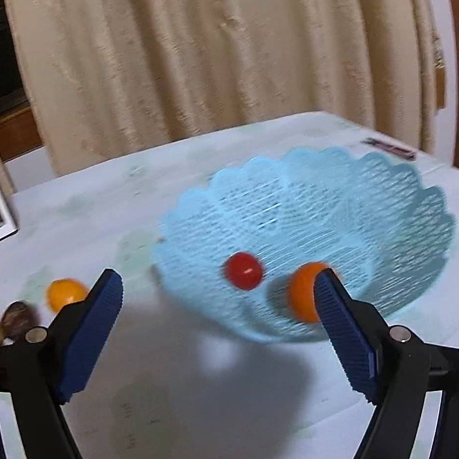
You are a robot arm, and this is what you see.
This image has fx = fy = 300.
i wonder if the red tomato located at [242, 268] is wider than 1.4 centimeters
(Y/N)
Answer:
Y
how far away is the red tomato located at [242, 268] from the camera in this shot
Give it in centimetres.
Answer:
Looks like 21.4 centimeters.
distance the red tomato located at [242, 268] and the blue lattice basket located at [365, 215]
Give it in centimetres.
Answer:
Straight line: 12.2 centimeters.
